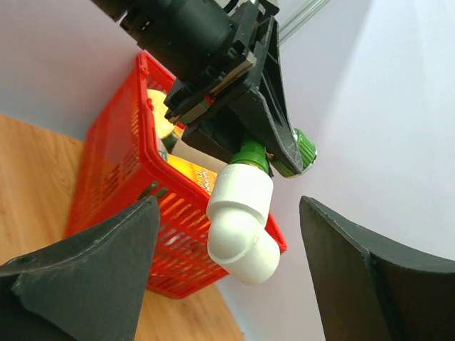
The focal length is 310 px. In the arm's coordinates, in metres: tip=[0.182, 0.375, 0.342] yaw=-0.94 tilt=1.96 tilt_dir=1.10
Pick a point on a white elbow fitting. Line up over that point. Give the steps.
White elbow fitting: at (244, 250)
Going straight down, the gripper lands: below the picture
Error right in the picture ≈ 0.030 m
Error up in the picture ≈ 0.007 m
Picture right, in the arm's axes = (cos(yaw), sin(yaw)) = (cos(-0.94), sin(-0.94)) = (0.590, -0.808)
Picture up, in the arm's axes = (-sin(yaw), cos(yaw)) = (0.808, 0.590)
Move = error right × picture right + error up × picture up = 0.030 × (0.590, -0.808) + 0.007 × (0.808, 0.590) = (0.023, -0.020) m
Target = tip + move = (0.182, 0.375) + (0.023, -0.020) = (0.205, 0.355) m
Distance to move = √(0.023² + (-0.020)²) = 0.030 m
Lined up before moving (within 0.02 m)? 0.030 ≥ 0.02, so no
